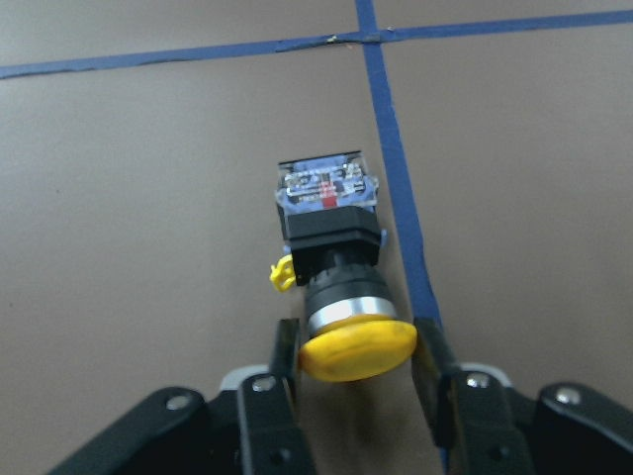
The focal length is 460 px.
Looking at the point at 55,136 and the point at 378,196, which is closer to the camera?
the point at 378,196

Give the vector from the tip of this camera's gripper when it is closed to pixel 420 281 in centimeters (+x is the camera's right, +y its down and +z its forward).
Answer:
(2.6, -2.1, 1.9)

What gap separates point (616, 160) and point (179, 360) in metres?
0.200

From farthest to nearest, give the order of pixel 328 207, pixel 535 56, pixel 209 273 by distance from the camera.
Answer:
pixel 535 56
pixel 209 273
pixel 328 207

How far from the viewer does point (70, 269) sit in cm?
18.5

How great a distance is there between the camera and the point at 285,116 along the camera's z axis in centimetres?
22.2

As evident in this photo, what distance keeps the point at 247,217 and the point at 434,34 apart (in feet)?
0.478

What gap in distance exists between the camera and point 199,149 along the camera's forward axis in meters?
0.214

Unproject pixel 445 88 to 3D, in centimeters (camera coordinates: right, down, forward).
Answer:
(6.0, -7.3, 22.8)

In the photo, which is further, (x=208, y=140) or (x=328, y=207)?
(x=208, y=140)

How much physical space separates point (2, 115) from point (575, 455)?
0.272 metres

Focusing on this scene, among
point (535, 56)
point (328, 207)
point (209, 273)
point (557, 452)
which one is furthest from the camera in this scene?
point (535, 56)

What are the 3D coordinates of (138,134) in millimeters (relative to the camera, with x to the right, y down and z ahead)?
(-88, -49, 220)

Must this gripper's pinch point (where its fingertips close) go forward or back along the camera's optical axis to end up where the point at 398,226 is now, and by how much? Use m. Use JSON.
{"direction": "forward", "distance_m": 0.031}

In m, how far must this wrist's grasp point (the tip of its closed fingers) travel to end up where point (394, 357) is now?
0.022

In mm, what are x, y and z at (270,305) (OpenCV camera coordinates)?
(-20, 26, 175)

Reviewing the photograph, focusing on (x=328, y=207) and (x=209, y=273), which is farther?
(x=209, y=273)

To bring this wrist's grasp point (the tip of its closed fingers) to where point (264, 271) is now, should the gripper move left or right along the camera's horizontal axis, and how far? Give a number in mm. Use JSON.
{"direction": "left", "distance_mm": 35}

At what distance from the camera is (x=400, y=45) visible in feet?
0.803

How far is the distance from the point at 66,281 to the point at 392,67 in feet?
0.590

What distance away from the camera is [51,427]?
0.156 m

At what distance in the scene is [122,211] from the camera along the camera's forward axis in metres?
0.198

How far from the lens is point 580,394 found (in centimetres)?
10.5

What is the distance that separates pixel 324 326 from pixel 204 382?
0.052 meters

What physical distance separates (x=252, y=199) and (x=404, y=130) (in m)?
0.078

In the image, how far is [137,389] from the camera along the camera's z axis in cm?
16.1

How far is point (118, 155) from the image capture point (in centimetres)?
21.4
